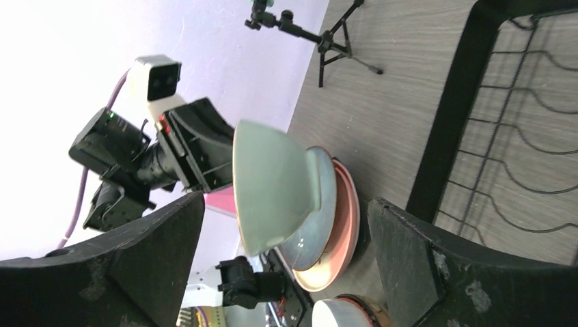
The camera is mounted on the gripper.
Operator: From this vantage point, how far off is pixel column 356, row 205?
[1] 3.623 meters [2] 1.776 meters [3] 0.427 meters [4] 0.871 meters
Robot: 3
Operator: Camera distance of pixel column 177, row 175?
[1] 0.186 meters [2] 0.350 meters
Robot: 2
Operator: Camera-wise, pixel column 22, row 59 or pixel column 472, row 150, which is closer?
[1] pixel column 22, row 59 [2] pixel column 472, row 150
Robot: 2
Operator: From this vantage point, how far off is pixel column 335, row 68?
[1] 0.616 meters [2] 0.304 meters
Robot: 1
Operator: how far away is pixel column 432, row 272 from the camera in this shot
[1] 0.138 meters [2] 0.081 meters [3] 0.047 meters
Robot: 2
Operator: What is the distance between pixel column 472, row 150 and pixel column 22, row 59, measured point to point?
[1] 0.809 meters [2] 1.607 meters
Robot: 1
